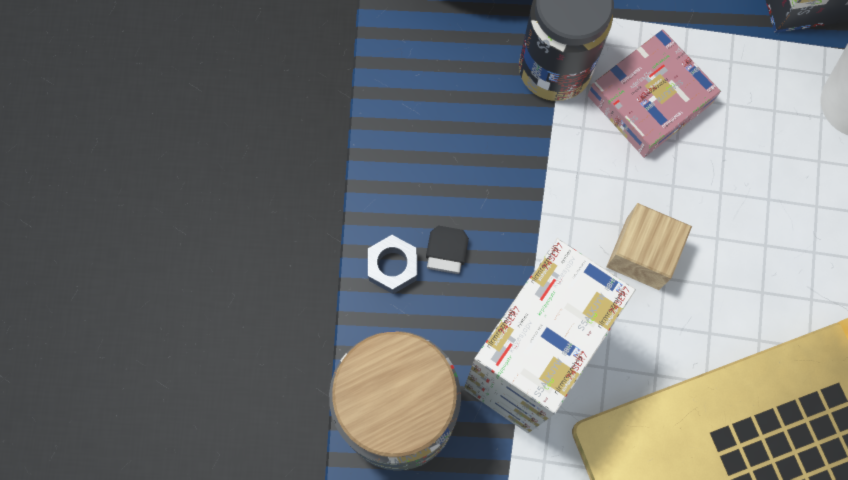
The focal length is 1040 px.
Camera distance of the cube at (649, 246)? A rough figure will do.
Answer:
0.8 metres
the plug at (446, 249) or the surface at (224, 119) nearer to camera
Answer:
the plug at (446, 249)
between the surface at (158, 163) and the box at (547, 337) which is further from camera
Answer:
the surface at (158, 163)
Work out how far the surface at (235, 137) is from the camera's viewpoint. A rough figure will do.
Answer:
1.5 metres
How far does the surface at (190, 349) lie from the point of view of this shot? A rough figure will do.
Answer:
1.4 metres
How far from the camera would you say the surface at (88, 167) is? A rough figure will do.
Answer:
1.5 metres
